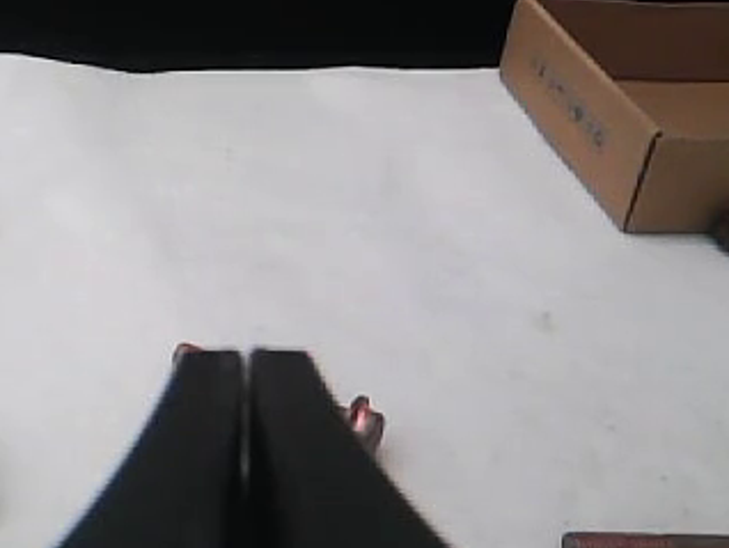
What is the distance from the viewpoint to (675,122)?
1.977 ft

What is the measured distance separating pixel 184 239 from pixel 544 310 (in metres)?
0.141

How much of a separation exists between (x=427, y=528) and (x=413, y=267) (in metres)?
0.374

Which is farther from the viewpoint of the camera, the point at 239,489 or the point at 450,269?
the point at 450,269

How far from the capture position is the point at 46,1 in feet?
1.933

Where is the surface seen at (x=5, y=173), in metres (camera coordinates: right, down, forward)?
(-0.150, -0.041, 0.460)

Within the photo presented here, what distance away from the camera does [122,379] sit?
0.375 meters

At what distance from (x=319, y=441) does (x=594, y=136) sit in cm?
44.8

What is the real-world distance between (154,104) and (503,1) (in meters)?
0.251

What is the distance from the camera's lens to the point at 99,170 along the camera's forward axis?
0.476m

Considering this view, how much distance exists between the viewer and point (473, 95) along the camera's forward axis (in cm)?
59.8

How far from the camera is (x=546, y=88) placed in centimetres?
56.8

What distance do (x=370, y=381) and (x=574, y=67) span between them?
219 mm

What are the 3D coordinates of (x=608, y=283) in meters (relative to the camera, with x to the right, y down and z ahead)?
(0.097, 0.003, 0.474)

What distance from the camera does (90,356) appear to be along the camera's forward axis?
38.1 centimetres

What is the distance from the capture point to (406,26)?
2.196ft

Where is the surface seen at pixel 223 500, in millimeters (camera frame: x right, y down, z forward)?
(-11, 17, 90)

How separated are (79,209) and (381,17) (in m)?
0.276

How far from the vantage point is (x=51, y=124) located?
0.499 meters

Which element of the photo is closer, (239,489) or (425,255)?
(239,489)

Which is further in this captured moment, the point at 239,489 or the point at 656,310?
the point at 656,310

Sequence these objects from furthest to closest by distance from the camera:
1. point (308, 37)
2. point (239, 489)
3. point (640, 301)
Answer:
1. point (308, 37)
2. point (640, 301)
3. point (239, 489)

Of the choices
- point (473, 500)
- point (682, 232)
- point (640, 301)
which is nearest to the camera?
point (473, 500)
